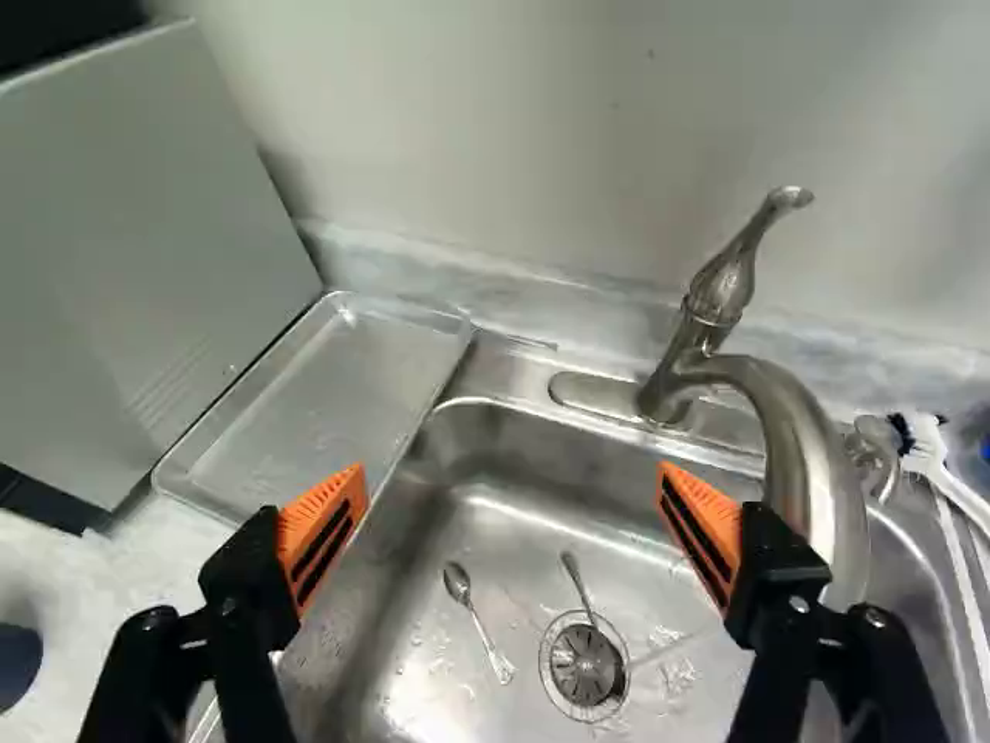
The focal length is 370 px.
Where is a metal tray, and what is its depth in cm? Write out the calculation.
Pixel: (337, 395)
Opposite edges: (226, 518), (434, 310)
Span in the image = √((434 − 226)² + (518 − 310)²) = 294 px
True span ≈ 33.0 cm
Depth = focal length × true span / span in the image = 370 × 33.0 / 294 = 41.5 cm
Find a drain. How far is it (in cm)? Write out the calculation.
Pixel: (582, 657)
Opposite edges: (539, 667), (627, 667)
Span in the image = 627 − 539 = 88 px
True span ≈ 11.1 cm
Depth = focal length × true span / span in the image = 370 × 11.1 / 88 = 46.7 cm
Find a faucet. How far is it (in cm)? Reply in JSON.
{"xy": [812, 480], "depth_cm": 17.4}
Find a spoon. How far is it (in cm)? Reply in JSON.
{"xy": [455, 576], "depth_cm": 51.1}
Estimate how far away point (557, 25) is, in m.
0.283
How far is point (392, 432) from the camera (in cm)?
42.4
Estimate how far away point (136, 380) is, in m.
0.329
